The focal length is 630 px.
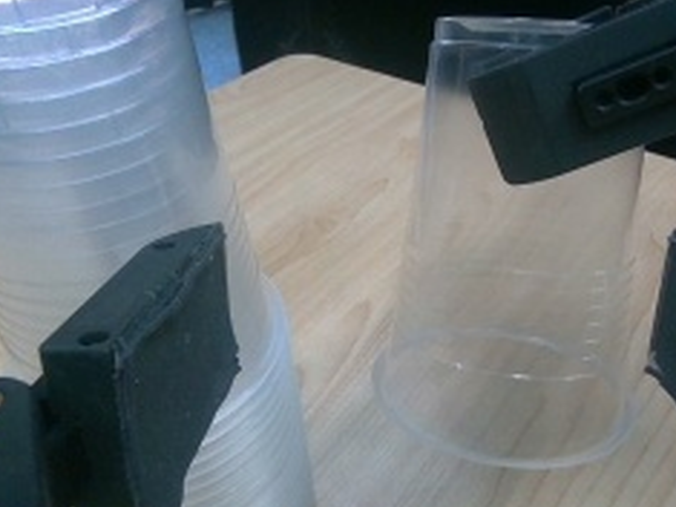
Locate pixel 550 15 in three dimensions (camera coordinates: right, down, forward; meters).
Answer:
(0.413, -0.459, 1.174)

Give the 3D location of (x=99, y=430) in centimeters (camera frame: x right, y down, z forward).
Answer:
(-2.3, 1.8, 6.4)

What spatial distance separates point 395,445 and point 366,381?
0.033 metres

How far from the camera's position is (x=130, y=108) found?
0.113 m

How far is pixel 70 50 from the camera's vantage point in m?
0.105

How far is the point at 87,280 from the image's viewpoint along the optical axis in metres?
0.125

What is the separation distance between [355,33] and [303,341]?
1.353 metres

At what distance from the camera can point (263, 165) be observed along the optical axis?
0.413 metres

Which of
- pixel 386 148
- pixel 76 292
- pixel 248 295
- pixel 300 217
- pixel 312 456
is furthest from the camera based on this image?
pixel 386 148

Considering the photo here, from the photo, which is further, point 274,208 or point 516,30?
point 274,208

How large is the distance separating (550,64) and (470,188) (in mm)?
38

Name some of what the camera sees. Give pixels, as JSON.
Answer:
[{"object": "single cup", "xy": [516, 292]}]

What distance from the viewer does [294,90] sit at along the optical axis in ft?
1.649

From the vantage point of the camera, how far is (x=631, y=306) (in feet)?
0.958

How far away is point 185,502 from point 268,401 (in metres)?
0.032

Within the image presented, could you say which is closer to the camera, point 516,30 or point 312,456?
point 516,30

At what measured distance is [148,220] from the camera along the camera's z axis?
123mm

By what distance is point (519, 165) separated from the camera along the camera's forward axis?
0.118m
